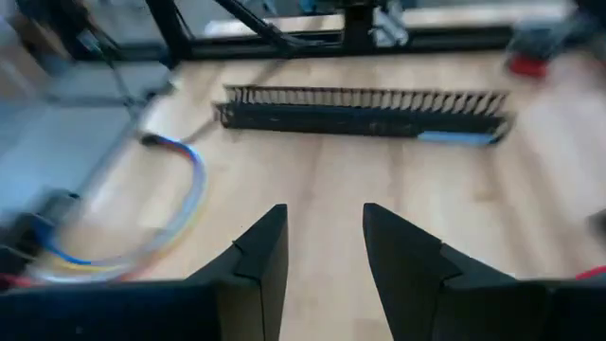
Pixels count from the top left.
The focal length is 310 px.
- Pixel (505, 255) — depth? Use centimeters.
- ~30.0 cm
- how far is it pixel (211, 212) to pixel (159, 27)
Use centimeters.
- ~42.4 cm
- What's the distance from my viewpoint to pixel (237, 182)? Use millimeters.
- ~403 mm
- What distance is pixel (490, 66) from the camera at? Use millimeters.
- ~508 mm
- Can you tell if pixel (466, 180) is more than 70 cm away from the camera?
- no
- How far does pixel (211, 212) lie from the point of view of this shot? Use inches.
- ~14.8 in
